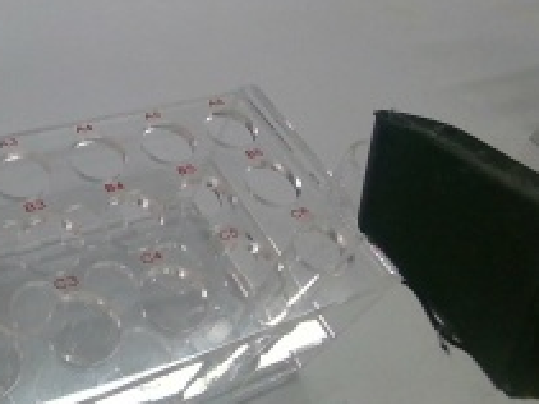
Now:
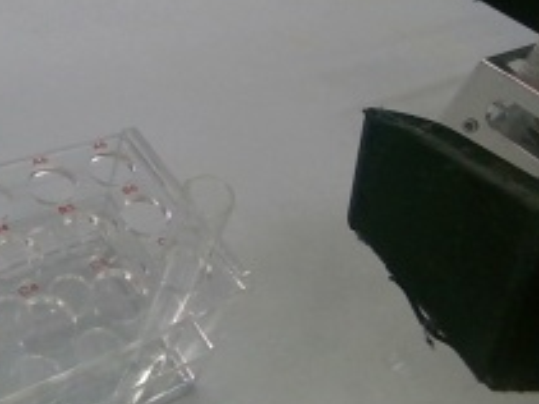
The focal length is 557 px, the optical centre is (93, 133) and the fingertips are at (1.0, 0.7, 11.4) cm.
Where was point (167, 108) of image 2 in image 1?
[257, 71]
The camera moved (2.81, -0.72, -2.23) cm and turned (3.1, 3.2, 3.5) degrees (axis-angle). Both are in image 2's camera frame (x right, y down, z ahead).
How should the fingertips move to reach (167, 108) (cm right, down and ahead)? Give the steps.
Match in image 1: (257, 71)
Lens distortion: small
Without the rotation = (257, 71) rotated by (-3.1, -3.2, -3.5) degrees = (220, 93)
Shift in x = 220 - 167 = 53 px
Pixels from centre = 220 - 93 = 127 px
Depth = (focal length * move right - pixels from centre * move ahead) / shift = (557 * 2.81 - 127 * (-2.23)) / 53 = (1565.17 - (-283.21)) / 53 = 1848.38 / 53 = 34.9 cm
Right of the camera = (x - centre x) * depth / focal length = (167 - 93) * 34.9 / 557 = 4.6 cm
Down from the camera = (y - centre y) * depth / focal length = (108 - 133) * 34.9 / 557 = -1.6 cm
Offset = (right, down, depth) - fingertips = (4.6, -1.6, 34.9) - (1.0, 0.7, 11.4) = (3.6, -2.3, 23.5) cm
Is that point where the fingertips would close? no
